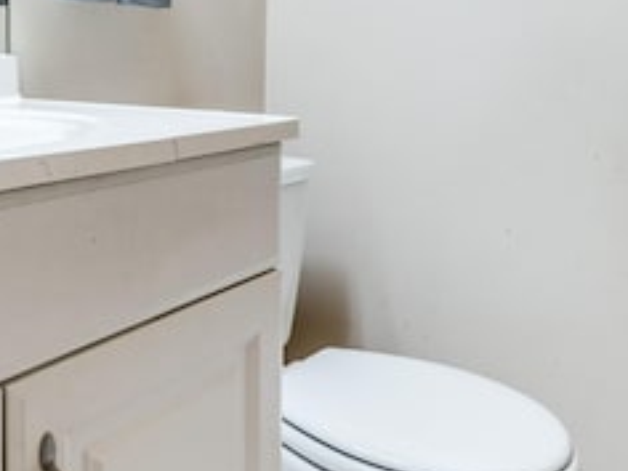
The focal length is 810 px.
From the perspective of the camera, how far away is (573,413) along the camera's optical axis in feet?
4.98

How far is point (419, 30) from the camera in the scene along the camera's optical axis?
59.6 inches

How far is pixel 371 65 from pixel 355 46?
50 mm

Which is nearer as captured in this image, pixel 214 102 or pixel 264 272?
pixel 264 272

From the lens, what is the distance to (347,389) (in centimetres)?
123

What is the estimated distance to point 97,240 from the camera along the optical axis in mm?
618

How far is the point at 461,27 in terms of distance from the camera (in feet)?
4.85

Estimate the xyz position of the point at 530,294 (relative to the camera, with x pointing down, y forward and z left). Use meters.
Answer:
(0.09, 1.51, -0.36)

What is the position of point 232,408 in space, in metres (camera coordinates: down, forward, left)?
(0.17, 0.83, 0.09)

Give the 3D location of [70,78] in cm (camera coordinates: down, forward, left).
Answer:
(-26, 128, 41)

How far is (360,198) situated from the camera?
1608 millimetres

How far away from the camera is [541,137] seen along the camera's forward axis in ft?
4.77

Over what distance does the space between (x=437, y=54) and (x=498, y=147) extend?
0.65ft

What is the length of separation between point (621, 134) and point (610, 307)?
0.93 feet

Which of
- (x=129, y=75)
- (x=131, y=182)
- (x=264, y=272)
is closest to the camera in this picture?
(x=131, y=182)

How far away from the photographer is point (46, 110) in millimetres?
996

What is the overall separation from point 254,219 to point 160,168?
6.9 inches

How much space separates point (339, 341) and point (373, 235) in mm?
231

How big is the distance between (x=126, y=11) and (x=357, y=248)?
64 cm

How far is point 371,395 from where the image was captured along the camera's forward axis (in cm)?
122

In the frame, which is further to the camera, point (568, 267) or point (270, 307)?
point (568, 267)

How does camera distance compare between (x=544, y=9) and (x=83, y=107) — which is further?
(x=544, y=9)

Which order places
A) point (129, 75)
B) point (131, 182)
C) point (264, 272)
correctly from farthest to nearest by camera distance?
point (129, 75) → point (264, 272) → point (131, 182)
